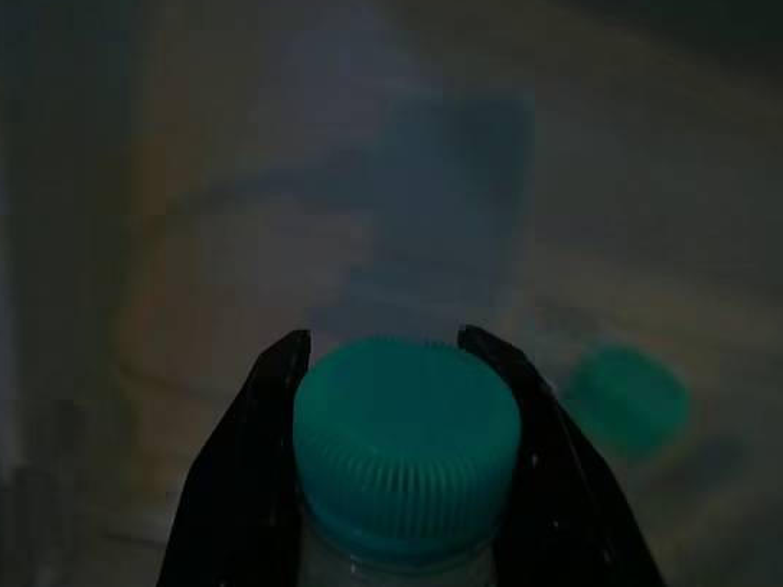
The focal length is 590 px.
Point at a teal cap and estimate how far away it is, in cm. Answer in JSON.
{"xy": [405, 427], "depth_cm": 6.6}
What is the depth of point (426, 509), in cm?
6.1
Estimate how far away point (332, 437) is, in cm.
6.7
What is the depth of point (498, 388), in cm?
7.6
